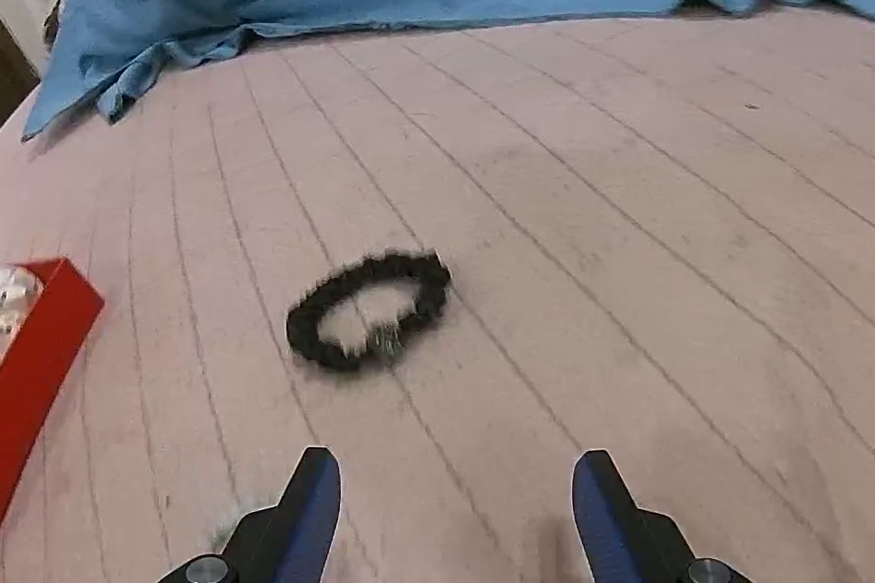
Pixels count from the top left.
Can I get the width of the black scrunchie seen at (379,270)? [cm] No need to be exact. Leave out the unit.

6

